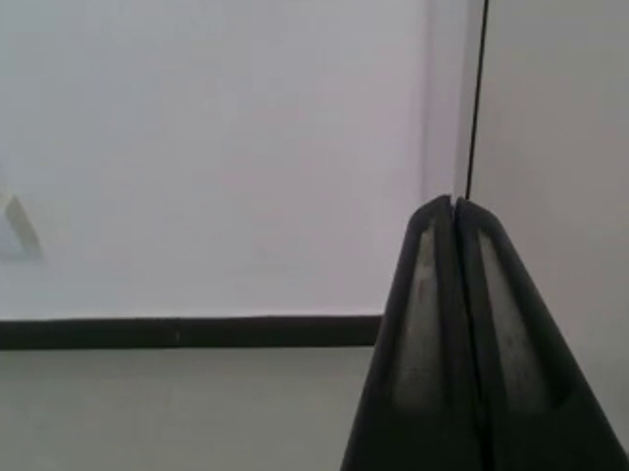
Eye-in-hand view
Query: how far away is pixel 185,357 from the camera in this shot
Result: ~866 millimetres
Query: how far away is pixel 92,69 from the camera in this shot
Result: ~632 millimetres
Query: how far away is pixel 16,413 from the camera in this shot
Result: ~832 millimetres
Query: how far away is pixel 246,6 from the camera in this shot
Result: ~580 millimetres
